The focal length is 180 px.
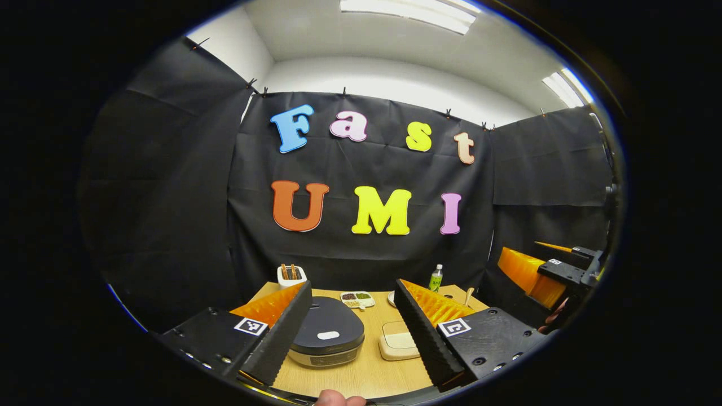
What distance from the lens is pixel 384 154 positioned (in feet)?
3.240

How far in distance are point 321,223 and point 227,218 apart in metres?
0.565

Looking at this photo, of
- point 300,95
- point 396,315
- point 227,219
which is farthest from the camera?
point 300,95

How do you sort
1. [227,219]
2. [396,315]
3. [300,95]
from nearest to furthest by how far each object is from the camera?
1. [396,315]
2. [227,219]
3. [300,95]

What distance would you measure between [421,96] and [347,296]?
1529 millimetres

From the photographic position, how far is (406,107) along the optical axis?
100.1 cm

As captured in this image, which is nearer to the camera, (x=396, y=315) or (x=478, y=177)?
(x=396, y=315)

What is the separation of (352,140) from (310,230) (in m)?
0.623

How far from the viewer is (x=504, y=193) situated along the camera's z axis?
33.30 inches

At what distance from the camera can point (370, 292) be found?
31.53 inches

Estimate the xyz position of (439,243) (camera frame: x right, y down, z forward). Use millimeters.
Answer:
(467, 251, 988)

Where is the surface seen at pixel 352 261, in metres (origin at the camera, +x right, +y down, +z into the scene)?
(-0.050, 0.339, 0.947)

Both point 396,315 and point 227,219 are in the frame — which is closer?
point 396,315

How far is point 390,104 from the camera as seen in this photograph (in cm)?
98.3

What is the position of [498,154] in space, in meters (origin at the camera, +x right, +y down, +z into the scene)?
(0.905, -0.398, 0.891)

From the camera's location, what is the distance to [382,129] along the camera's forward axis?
980mm

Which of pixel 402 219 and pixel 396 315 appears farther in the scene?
pixel 402 219

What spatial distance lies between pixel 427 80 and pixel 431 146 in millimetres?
804

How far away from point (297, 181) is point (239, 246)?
0.558 meters

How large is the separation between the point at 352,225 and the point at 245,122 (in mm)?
989

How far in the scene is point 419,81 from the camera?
1.070m

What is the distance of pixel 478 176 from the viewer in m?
0.965

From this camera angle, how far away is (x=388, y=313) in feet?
1.988
